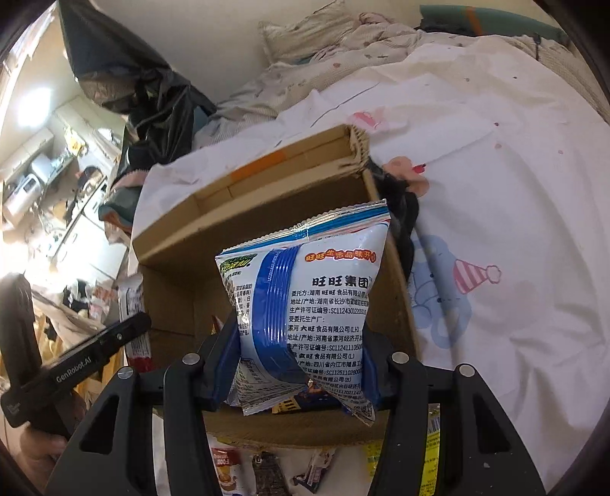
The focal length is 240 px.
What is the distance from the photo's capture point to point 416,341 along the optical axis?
0.11 metres

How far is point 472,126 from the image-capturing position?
0.797 ft

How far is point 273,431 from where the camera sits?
0.14 m

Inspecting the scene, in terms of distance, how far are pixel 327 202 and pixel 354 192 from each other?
2.4 centimetres

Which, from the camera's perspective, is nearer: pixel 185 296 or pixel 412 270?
pixel 412 270

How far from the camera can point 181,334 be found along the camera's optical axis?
11.16 inches

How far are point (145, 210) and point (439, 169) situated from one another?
60.8 centimetres

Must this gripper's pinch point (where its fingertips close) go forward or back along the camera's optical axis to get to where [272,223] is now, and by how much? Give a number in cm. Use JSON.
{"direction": "forward", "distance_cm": 8.4}

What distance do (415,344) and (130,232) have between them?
64.1 centimetres

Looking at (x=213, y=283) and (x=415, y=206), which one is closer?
(x=415, y=206)

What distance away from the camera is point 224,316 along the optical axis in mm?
290

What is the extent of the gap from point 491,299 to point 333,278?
0.18 m

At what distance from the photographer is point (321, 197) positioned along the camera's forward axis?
7.30 inches

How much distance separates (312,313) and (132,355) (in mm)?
192

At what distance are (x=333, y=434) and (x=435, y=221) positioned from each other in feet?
0.76

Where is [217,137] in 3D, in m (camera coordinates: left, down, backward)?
(0.281, -0.422, -0.744)

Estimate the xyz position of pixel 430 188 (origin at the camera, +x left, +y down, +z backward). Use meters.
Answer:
(-0.170, -0.082, -0.252)

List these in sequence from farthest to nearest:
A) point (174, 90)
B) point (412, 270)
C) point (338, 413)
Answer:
point (174, 90), point (412, 270), point (338, 413)

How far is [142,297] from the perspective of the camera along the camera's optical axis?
185 mm

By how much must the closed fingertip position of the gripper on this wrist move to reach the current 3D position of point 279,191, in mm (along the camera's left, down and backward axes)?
(14, -87, -56)

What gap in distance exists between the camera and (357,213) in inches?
4.40

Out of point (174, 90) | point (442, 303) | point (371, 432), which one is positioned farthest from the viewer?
point (174, 90)

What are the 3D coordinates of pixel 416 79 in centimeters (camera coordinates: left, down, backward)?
(-28.1, -40.6, -37.9)

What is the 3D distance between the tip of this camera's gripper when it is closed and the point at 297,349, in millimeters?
40

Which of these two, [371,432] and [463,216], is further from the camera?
[463,216]

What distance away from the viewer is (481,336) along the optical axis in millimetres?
149

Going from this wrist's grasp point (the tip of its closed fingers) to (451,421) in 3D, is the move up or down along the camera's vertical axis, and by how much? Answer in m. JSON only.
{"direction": "down", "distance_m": 0.018}
